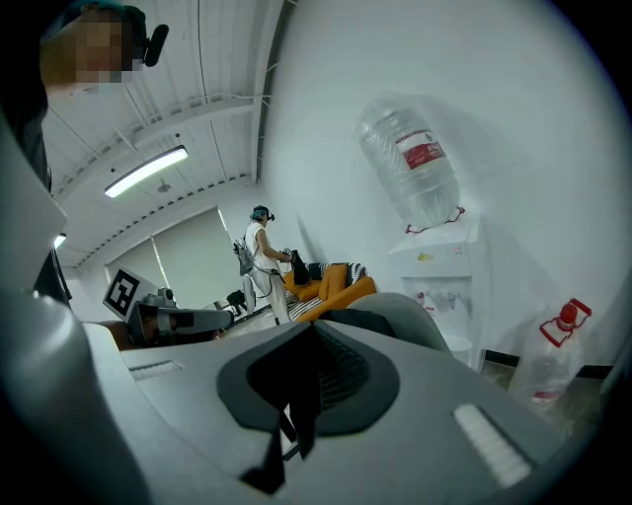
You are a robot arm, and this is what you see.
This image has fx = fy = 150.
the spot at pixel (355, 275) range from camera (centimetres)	122
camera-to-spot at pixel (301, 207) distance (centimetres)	182
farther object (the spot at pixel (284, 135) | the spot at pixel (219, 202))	spot at pixel (219, 202)
